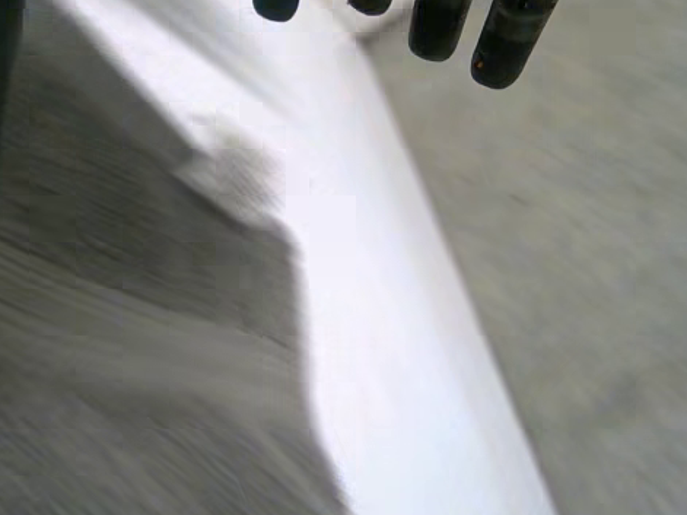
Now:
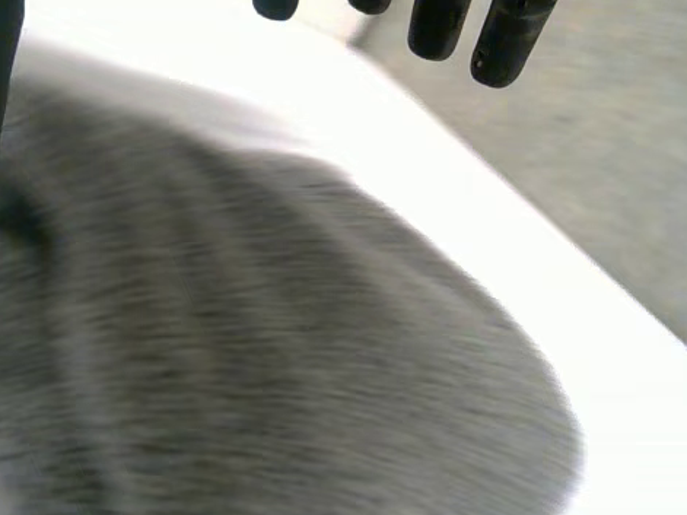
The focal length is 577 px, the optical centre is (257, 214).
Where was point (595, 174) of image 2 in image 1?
[525, 264]
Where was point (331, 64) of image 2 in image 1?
[331, 49]
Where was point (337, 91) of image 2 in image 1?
[324, 77]
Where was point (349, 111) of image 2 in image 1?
[326, 102]
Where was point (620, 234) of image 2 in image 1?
[521, 328]
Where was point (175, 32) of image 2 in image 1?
out of view
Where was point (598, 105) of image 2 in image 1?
[556, 202]
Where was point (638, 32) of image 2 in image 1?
[622, 150]
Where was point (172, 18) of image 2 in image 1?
out of view
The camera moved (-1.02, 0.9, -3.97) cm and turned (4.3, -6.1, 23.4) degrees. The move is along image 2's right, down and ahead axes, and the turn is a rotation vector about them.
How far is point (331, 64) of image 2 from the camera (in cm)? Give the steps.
Same point in image 1: (331, 49)
Lens distortion: small
Corrected for the turn = (331, 49) rotated by (-4.3, 6.1, -23.4) degrees = (328, 64)
Shift in x = 328 - 331 = -3 px, too small to triangulate
Estimated depth ≈ 74.1 cm
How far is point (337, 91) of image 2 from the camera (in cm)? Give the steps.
Same point in image 1: (324, 77)
Lens distortion: small
Corrected for the turn = (324, 77) rotated by (-4.3, 6.1, -23.4) degrees = (332, 92)
Shift in x = 332 - 337 = -5 px, too small to triangulate
Estimated depth ≈ 65.3 cm
